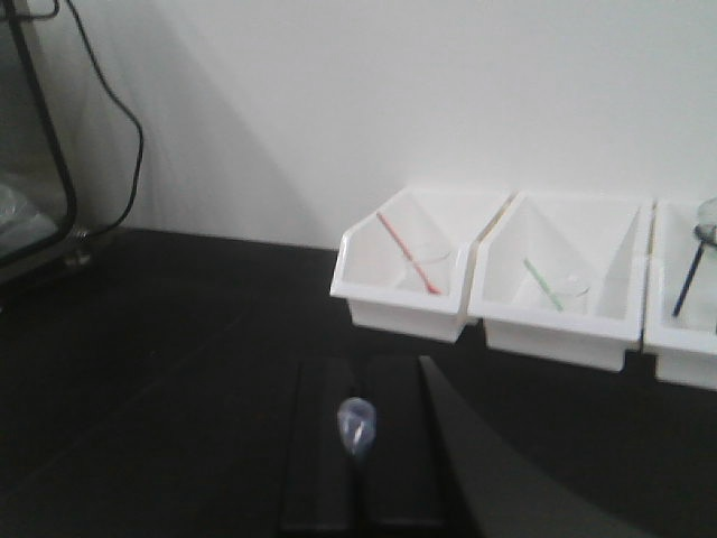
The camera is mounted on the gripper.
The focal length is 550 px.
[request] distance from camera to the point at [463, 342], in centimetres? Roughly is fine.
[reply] 60 cm, roughly.
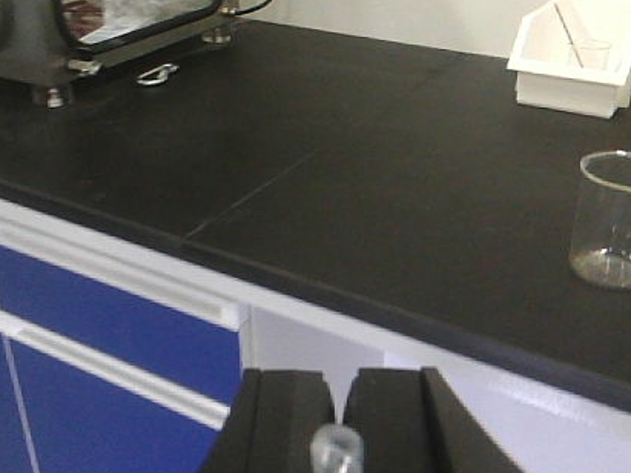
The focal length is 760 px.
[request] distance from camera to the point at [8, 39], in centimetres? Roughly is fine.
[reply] 100 cm, roughly.
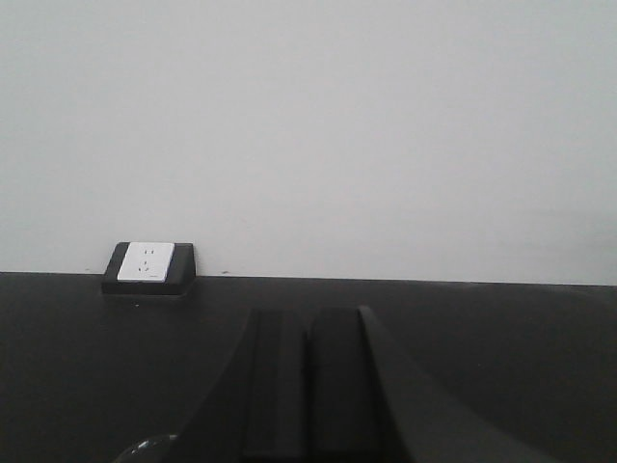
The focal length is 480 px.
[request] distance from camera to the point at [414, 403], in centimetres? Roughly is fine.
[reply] 8 cm, roughly.
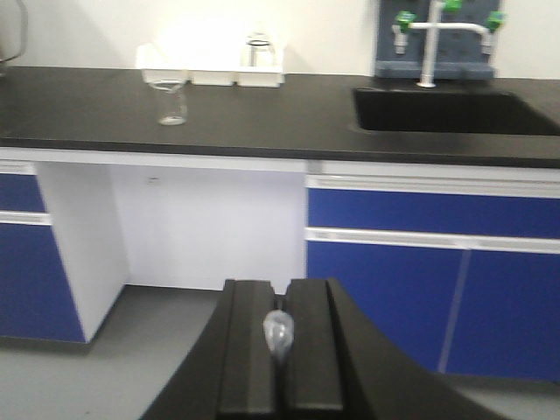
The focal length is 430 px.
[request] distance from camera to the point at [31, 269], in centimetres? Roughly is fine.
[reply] 120 cm, roughly.
